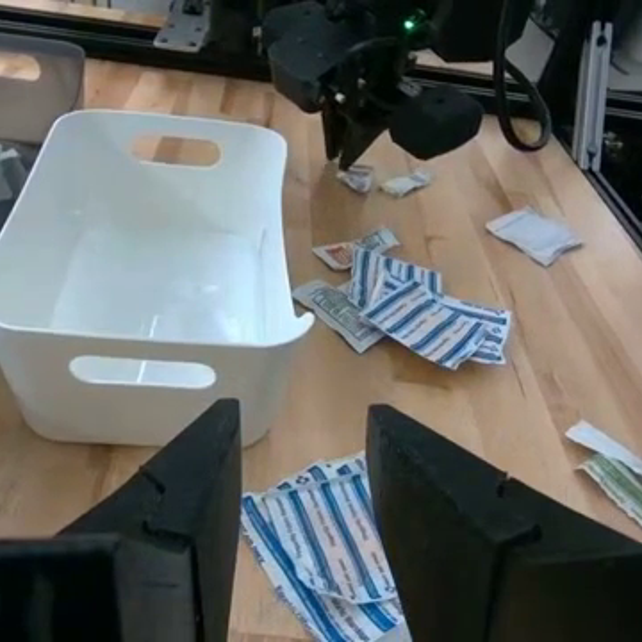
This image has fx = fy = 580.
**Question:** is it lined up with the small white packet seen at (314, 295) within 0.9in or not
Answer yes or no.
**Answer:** No.

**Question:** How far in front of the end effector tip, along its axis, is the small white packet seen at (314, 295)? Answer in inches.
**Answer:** Approx. 10.2in.

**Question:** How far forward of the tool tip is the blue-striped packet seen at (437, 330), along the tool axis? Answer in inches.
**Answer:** Approx. 9.1in.

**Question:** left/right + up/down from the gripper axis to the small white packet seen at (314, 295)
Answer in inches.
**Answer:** 1.0in to the right, 2.1in down.

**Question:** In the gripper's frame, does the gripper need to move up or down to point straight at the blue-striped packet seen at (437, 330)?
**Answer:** Down.

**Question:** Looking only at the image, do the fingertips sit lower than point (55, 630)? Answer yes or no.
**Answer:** No.

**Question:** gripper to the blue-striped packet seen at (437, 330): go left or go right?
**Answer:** Right.

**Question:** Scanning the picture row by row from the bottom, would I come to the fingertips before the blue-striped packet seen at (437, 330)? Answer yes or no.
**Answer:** Yes.

